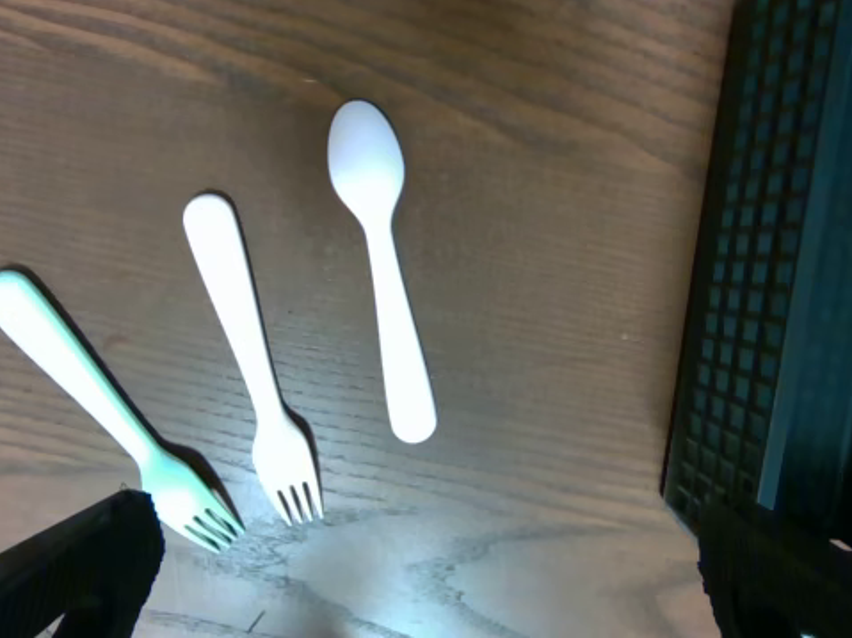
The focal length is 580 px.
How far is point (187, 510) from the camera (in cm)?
26.5
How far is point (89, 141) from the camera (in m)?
0.252
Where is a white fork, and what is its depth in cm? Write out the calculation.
Position in the image: (283, 459)
Edge pixels: (198, 195), (302, 520)
Apparent size = √((302 − 198)² + (520 − 195)²) = 341 px
True size ≈ 16.0 cm
Distance from the camera = focal length × true size ÷ apparent size = 580 × 16.0 ÷ 341 = 27.2 cm
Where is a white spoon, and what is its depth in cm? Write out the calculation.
Position in the image: (367, 164)
Edge pixels: (350, 101), (431, 433)
Apparent size = √((431 − 350)² + (433 − 101)²) = 342 px
True size ≈ 16.0 cm
Distance from the camera = focal length × true size ÷ apparent size = 580 × 16.0 ÷ 342 = 27.1 cm
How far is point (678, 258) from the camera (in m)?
0.290
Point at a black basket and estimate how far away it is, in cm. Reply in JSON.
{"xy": [829, 430], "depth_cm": 30.2}
